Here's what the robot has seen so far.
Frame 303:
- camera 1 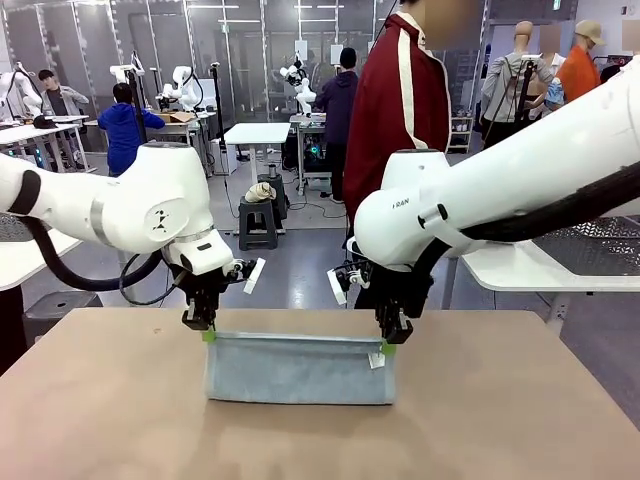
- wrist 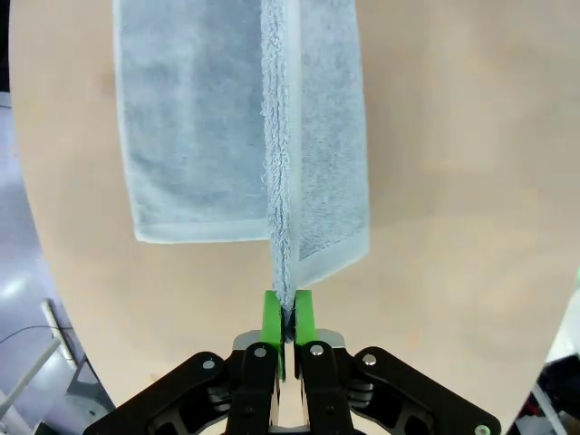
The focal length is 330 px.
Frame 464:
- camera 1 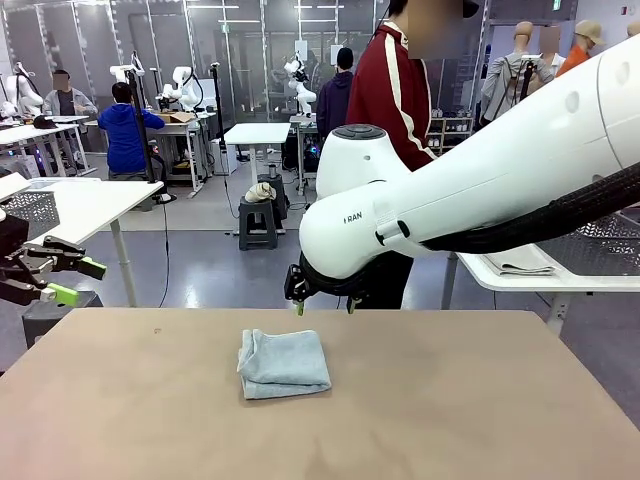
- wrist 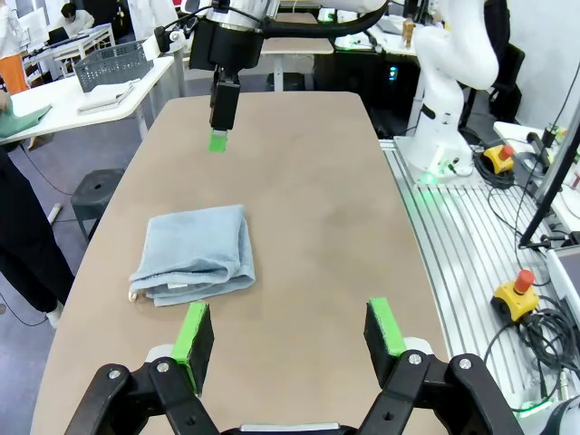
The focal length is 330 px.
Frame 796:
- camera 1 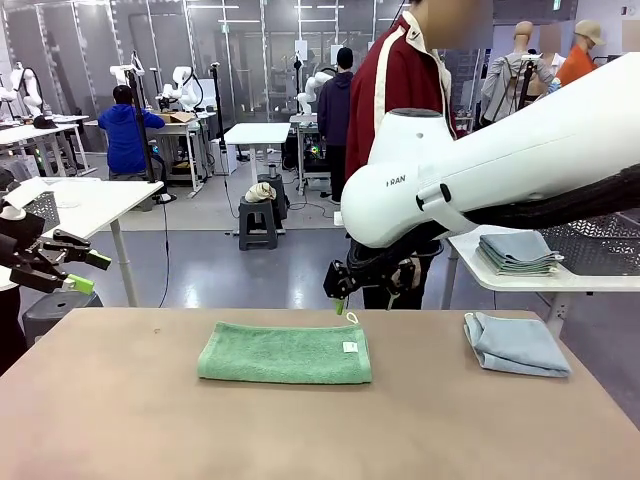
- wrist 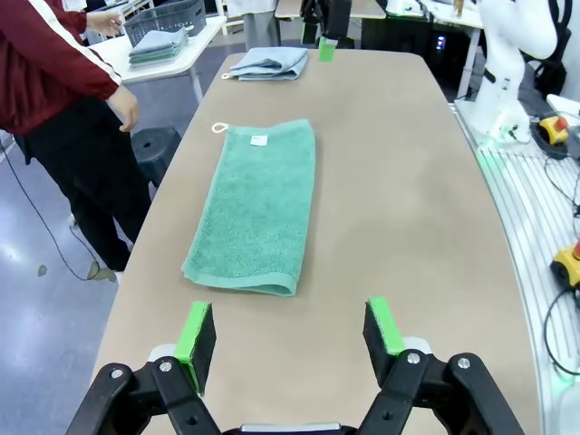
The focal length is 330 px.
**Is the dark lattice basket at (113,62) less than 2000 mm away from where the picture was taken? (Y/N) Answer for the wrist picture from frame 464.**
Y

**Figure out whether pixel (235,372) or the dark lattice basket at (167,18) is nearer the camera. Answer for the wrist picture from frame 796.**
Pixel (235,372)

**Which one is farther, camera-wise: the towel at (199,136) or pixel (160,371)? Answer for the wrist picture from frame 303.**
Pixel (160,371)

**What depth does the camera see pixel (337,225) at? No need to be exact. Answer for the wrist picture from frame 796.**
491 mm

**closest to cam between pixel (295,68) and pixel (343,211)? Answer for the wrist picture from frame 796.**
Pixel (343,211)

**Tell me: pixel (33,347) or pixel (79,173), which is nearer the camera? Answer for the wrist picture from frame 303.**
Pixel (79,173)

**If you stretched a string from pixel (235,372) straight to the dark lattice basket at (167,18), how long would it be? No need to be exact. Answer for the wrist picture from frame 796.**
1232 mm

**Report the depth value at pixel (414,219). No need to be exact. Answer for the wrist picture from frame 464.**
775 mm

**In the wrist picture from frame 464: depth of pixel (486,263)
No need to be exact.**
675 mm

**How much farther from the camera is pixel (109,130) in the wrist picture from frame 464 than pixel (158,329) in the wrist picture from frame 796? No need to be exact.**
2194 mm

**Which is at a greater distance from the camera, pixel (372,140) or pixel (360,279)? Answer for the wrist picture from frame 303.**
Pixel (360,279)

